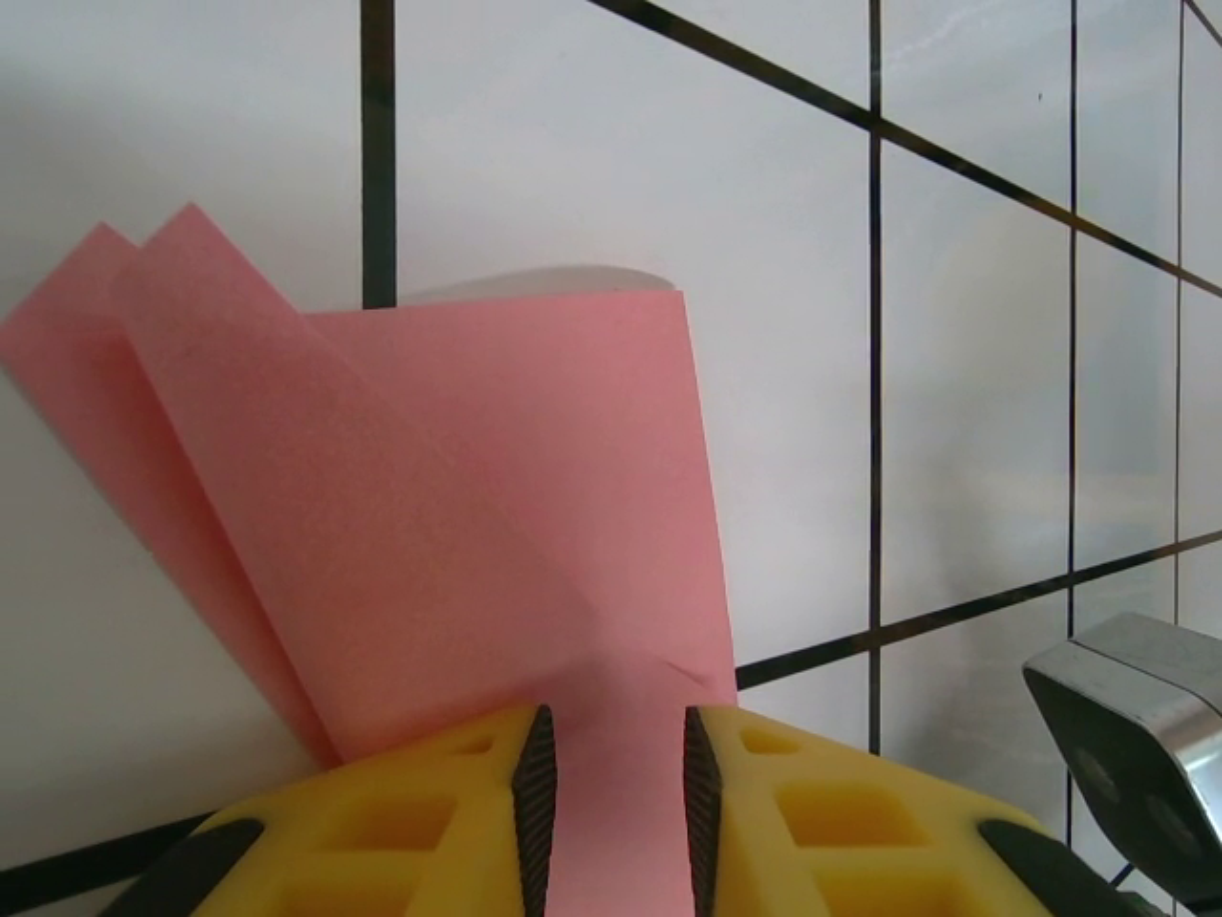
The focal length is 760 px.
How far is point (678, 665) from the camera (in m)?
0.11
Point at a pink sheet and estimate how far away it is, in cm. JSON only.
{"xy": [447, 505], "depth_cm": 8.8}
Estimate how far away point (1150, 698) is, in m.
0.12
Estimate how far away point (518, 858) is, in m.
0.07
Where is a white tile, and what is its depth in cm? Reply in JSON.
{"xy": [974, 262], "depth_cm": 17.2}
